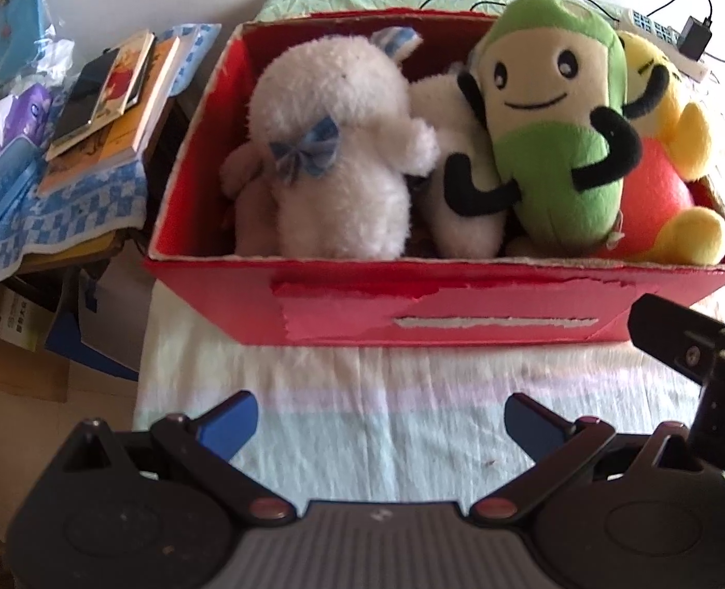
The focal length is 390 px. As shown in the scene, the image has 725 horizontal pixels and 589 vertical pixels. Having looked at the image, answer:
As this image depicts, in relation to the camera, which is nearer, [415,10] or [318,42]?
[318,42]

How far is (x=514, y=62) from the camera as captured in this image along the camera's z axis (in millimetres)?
143

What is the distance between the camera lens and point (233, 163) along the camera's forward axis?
0.218 m

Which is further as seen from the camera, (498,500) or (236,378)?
(236,378)

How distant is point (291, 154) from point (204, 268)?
0.212 feet

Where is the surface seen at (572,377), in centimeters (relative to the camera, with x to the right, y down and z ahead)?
(15.3, 6.0, 24.9)

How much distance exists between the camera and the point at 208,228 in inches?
8.16

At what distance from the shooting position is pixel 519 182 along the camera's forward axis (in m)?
0.163

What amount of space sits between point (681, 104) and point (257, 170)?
0.256 meters

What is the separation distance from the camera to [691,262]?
137mm

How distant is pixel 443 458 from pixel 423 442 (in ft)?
0.058

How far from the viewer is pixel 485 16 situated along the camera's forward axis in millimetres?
212

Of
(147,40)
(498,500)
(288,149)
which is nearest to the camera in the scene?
(498,500)

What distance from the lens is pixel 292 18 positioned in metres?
0.218

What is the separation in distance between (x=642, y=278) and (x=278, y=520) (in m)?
0.175

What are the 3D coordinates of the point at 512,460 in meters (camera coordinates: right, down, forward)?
(0.101, 0.113, 0.233)

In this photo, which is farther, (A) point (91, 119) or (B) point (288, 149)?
(A) point (91, 119)

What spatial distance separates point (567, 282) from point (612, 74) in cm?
10.2

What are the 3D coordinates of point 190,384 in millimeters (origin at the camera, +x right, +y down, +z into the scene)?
(-130, 66, 265)

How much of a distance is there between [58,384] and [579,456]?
143.2cm

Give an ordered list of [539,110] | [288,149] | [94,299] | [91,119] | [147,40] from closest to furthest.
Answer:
[539,110], [288,149], [91,119], [147,40], [94,299]

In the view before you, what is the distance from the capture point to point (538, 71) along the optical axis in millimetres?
138

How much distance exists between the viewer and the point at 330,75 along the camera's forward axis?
0.477 ft
